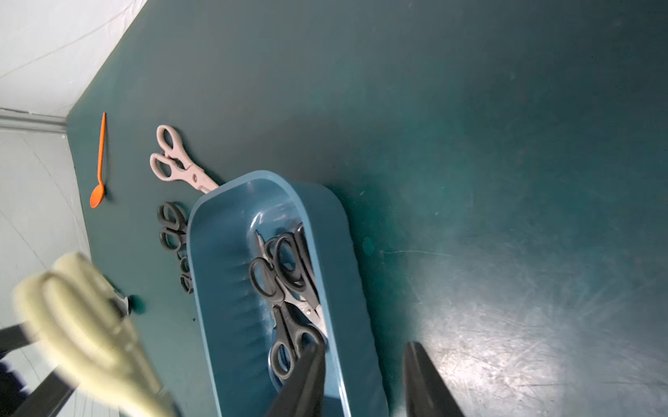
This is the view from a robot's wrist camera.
- Work out which of pixel (224, 197) and pixel (479, 359) is closer to the camera. Answer in JSON.
- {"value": "pixel (479, 359)"}
- How far do you reckon pixel (658, 77) is from pixel (94, 61)? Answer in mm. Answer in JSON.
- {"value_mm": 758}
- Estimate the distance that separates pixel (588, 253) and pixel (483, 166). Answer in mm. Answer in JSON.
- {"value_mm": 77}
